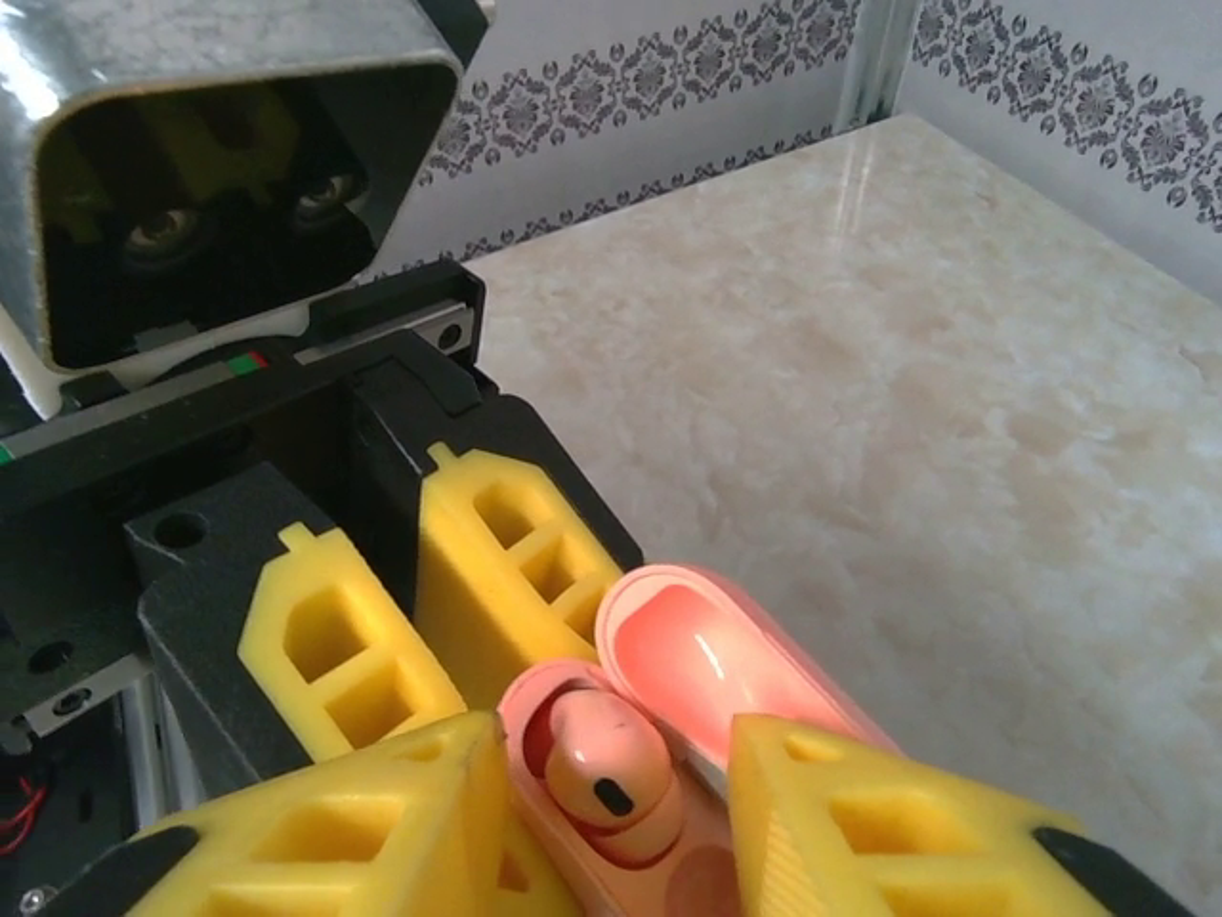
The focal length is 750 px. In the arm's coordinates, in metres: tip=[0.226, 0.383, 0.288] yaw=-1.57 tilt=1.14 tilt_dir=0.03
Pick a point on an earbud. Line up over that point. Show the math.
Earbud: pixel (608, 767)
Spot straight below the gripper: (616, 750)
Gap right in the image ≈ -0.001 m
Gap up in the image ≈ -0.002 m
Image right, in the arm's axes = (cos(yaw), sin(yaw)) = (cos(-1.57), sin(-1.57)) = (0.001, -1.000)
Image up, in the arm's axes = (-sin(yaw), cos(yaw)) = (1.000, 0.001)
Move = gap right × image right + gap up × image up = -0.001 × (0.001, -1.000) + (-0.002) × (1.000, 0.001) = (-0.002, 0.001) m
Target = tip + move = (0.226, 0.383) + (-0.002, 0.001) = (0.224, 0.384) m
Distance to move = √((-0.002)² + 0.001²) = 0.002 m
Lined up already (within 0.02 m)? 0.002 < 0.02, so yes
